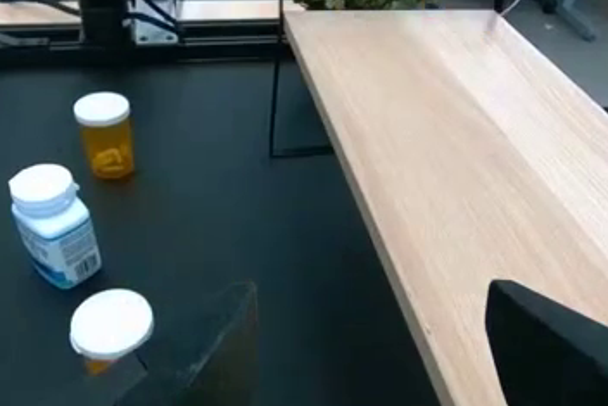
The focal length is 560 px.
Operator: A horizontal line sweeps down the photo from the top edge. Which of the white cap near column 113, row 317 or the white bottle near column 47, row 209 does it touch first?
Robot: the white bottle
Operator: Which border of the image, left or right, is nearer to the white bottle near column 47, row 209?
Robot: left
